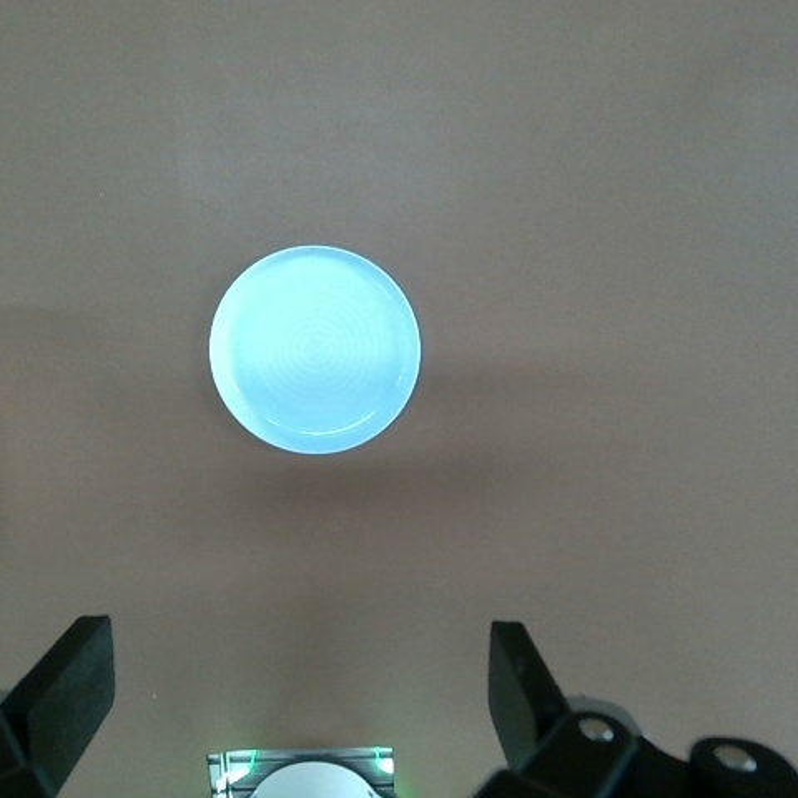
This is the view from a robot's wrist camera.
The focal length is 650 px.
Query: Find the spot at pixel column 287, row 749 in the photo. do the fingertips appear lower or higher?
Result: higher
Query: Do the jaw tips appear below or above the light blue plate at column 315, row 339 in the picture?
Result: below
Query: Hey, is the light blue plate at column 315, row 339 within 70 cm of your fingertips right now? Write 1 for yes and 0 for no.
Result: 1
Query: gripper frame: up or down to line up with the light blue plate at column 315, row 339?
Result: up
